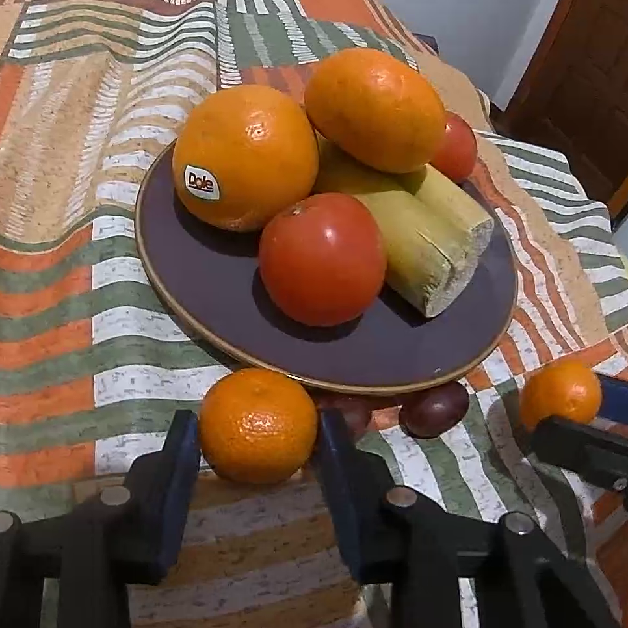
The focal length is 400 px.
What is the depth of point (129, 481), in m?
0.083
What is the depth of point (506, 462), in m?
0.130
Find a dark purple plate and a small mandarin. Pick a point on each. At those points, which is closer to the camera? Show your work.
Dark purple plate: at (422, 349), depth ≈ 15.3 cm
Small mandarin: at (260, 427), depth ≈ 10.6 cm
Depths: 10.6 < 15.3
Closer to the camera: small mandarin
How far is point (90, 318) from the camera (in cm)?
14.3
